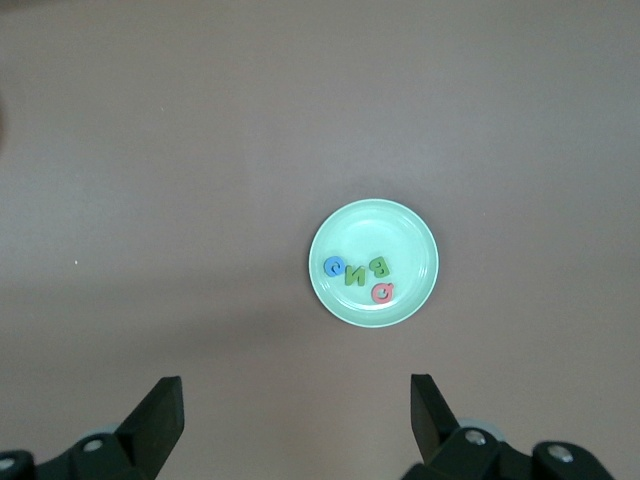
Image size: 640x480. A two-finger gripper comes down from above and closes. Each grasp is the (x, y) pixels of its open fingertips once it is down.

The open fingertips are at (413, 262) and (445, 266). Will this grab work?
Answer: Yes

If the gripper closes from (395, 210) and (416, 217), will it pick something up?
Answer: No

